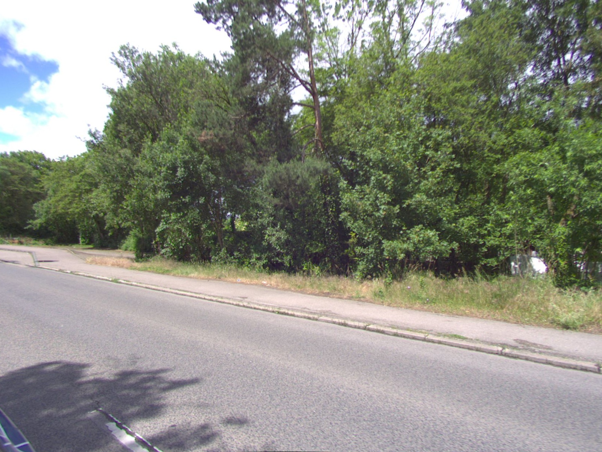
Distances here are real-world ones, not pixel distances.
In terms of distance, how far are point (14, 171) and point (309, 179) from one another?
185 feet

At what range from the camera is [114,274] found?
1372cm

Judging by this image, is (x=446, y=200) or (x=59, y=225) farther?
(x=59, y=225)

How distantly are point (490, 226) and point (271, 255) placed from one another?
713cm

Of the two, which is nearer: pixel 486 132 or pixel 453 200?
pixel 453 200

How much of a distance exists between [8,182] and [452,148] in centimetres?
5824

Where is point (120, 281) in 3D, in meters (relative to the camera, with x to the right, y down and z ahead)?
(-5.88, 1.75, 12.06)

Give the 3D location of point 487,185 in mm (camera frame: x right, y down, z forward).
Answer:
(6035, -1261, 12342)

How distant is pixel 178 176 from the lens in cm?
1338

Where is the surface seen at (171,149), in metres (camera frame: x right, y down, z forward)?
(-4.87, -2.79, 13.91)

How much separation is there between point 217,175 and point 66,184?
31620 millimetres

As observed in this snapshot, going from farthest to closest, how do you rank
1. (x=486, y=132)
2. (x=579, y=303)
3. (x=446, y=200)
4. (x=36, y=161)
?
(x=36, y=161) > (x=486, y=132) > (x=446, y=200) > (x=579, y=303)

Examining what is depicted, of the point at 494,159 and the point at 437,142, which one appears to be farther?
the point at 494,159

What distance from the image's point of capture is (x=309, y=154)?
36.9 ft

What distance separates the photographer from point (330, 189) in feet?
43.4

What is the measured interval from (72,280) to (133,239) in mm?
25105

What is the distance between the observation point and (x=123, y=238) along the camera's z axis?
1530 inches

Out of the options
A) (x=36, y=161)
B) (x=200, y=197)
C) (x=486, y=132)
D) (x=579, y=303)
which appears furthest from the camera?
(x=36, y=161)

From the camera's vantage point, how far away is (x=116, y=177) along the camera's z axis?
67.1 ft

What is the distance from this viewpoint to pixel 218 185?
15039 mm

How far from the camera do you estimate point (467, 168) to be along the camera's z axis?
14.4 meters

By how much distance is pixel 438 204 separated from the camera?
32.2ft

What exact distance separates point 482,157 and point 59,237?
5508 centimetres
